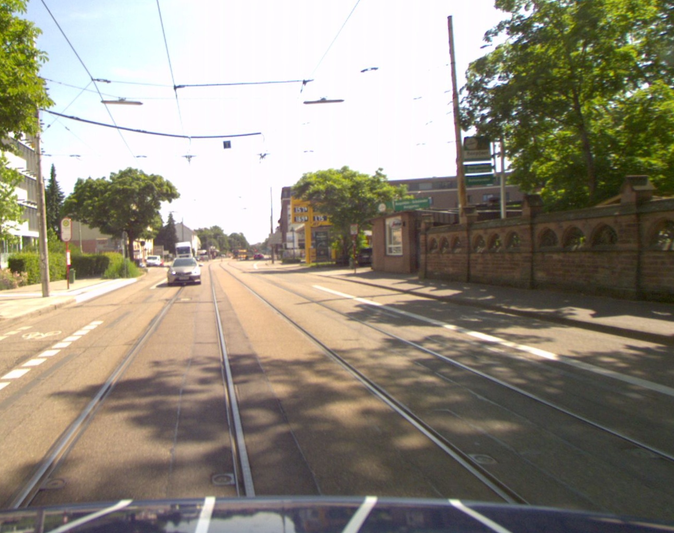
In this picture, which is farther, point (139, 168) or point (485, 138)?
point (139, 168)

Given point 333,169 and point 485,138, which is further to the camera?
point 333,169

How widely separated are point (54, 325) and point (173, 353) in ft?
18.2

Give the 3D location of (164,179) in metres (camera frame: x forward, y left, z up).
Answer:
(36.86, 14.37, 7.15)

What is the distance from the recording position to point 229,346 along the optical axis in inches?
329

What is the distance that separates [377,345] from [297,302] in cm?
728

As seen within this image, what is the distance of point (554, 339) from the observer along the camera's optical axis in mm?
10138

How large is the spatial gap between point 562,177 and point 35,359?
17.2 metres

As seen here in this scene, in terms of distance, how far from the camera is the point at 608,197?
1728cm

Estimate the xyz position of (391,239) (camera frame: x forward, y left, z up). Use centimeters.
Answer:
(3128, -277, 170)

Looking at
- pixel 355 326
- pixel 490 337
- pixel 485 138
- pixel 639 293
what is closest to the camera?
pixel 490 337

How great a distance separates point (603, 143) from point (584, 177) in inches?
76.9

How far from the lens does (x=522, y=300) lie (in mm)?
15128

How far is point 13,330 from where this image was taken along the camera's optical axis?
10631mm

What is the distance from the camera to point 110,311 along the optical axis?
540 inches

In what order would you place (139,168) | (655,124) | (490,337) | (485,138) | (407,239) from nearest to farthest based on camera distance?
(490,337)
(655,124)
(485,138)
(407,239)
(139,168)

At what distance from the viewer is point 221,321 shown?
11.4m

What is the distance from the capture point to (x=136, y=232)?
4070cm

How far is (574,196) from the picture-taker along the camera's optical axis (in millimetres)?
20411

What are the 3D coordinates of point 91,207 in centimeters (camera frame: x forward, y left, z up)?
(3432, 1969, 475)

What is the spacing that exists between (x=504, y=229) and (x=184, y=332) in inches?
469

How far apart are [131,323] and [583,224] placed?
39.3 ft

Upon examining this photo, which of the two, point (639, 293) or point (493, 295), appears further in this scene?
point (493, 295)
